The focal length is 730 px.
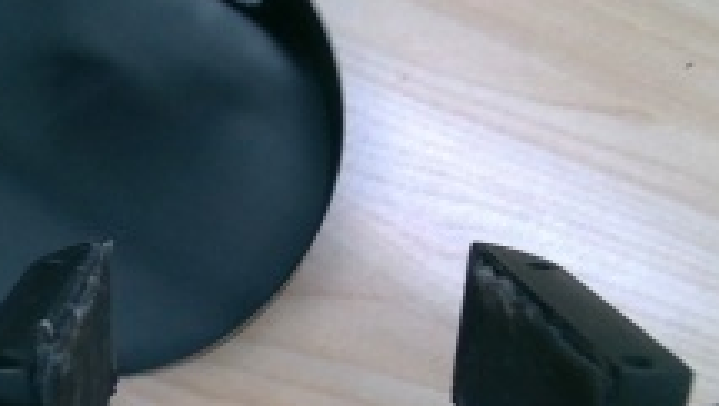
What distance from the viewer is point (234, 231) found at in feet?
0.770

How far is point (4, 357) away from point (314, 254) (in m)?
0.169

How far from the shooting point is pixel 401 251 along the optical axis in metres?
0.239

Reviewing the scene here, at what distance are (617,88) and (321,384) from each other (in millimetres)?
140

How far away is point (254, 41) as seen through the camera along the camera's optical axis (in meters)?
0.251

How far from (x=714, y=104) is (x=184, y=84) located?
6.92 inches

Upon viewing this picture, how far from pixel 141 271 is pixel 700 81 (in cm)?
19.6

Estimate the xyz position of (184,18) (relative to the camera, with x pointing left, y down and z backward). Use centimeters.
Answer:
(6.1, -6.4, -25.1)

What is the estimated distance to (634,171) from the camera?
0.257m

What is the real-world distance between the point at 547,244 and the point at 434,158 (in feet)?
0.149

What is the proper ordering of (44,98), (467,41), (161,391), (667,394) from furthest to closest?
(467,41)
(44,98)
(161,391)
(667,394)

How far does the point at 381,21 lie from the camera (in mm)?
259

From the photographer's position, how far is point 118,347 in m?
0.220

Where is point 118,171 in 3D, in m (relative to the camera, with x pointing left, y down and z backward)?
(0.081, -0.011, -0.235)

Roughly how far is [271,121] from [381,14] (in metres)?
0.053

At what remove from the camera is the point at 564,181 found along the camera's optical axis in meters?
0.253

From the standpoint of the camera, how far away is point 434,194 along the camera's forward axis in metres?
0.245

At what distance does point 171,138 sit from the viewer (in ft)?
0.787

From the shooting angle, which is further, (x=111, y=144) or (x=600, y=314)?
(x=111, y=144)

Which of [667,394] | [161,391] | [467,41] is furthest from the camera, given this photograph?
[467,41]

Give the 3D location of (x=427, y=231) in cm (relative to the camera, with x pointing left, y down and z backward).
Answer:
(-2.1, 1.0, -24.2)

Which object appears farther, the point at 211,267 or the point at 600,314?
the point at 211,267
